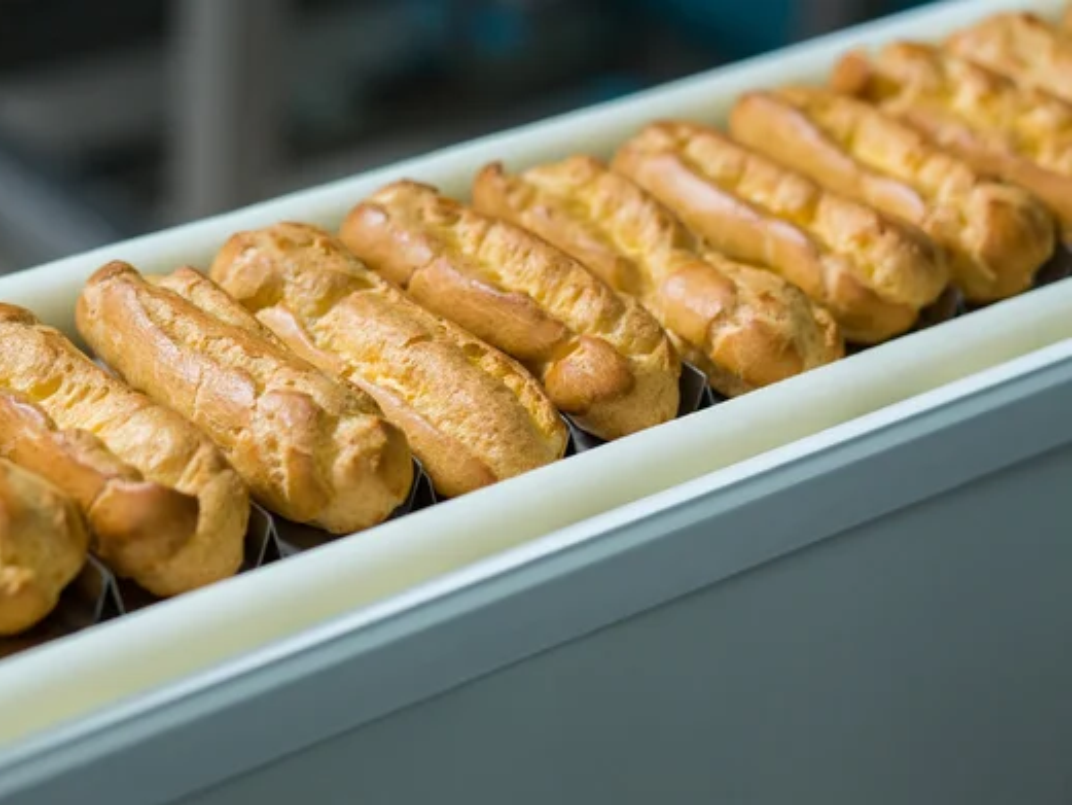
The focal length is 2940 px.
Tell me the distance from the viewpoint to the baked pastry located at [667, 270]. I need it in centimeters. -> The baked pastry located at [667, 270] sits about 91 centimeters away.
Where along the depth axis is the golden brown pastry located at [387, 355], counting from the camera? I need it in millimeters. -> Estimated at 846 millimeters.
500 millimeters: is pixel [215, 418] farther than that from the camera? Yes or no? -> Yes
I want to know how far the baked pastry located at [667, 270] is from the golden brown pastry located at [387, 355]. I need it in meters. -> That's roughly 0.11 meters.
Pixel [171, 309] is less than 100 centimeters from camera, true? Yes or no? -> Yes
